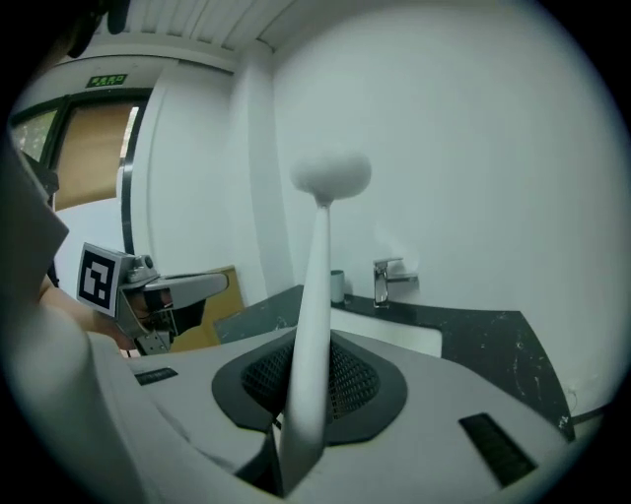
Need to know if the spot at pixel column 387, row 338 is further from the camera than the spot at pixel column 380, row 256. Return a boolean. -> False
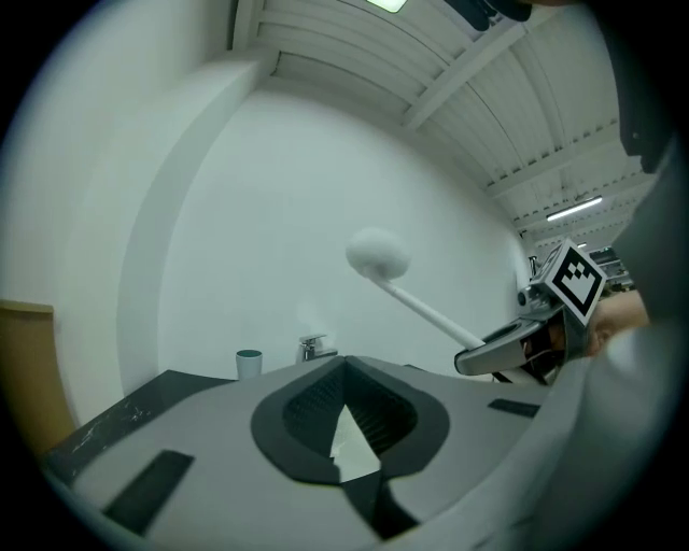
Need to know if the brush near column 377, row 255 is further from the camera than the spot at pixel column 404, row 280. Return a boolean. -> False
